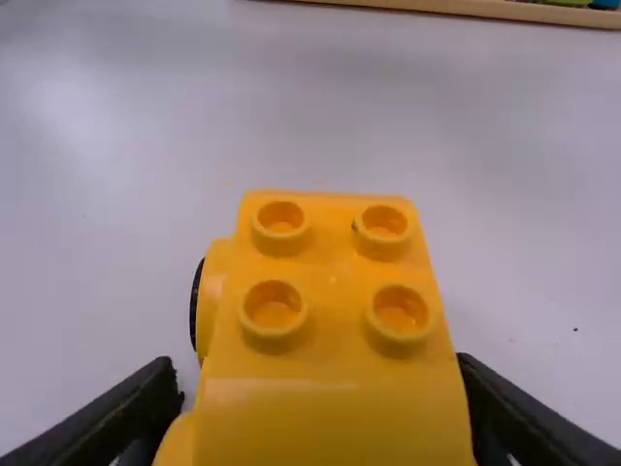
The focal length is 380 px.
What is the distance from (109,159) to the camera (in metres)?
0.170

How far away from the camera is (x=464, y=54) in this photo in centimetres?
27.6

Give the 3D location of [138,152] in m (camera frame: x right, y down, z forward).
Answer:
(-0.080, -0.039, 0.175)

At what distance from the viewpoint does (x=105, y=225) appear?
142mm

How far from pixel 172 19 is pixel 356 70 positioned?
0.527ft

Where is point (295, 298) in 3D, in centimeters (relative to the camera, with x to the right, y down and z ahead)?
(-0.3, 1.1, 6.8)

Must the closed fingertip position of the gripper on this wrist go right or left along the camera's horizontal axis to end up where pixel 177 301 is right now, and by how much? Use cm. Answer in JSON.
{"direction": "left", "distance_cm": 4.4}

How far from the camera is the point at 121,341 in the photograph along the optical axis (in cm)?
11.1

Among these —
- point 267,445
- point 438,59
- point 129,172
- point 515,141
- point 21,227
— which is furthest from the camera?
point 438,59

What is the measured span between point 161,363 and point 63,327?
4.6 cm

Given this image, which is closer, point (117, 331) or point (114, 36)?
point (117, 331)

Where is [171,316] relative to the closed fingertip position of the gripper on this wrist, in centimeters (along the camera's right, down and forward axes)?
(-4.4, -1.0, 2.3)

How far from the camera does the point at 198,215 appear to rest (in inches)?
5.85

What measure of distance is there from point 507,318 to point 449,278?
22 millimetres

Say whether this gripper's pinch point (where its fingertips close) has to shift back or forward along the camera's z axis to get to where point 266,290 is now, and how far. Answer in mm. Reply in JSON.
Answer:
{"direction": "back", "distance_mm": 25}

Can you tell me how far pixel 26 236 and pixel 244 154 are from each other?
0.091 metres

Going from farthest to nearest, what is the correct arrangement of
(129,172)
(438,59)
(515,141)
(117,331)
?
(438,59) → (515,141) → (129,172) → (117,331)

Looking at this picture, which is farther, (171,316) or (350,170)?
(350,170)

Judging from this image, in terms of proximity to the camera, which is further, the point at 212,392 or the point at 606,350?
the point at 606,350

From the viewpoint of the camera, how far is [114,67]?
23.5 centimetres

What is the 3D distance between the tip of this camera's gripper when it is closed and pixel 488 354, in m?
0.056

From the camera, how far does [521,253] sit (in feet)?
0.469

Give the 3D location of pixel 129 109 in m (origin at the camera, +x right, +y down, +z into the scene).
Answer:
(-0.097, -0.068, 0.201)

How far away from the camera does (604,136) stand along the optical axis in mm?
206

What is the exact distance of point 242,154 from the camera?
178mm

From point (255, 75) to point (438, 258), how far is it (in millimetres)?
167

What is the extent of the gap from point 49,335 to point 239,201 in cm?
7.9
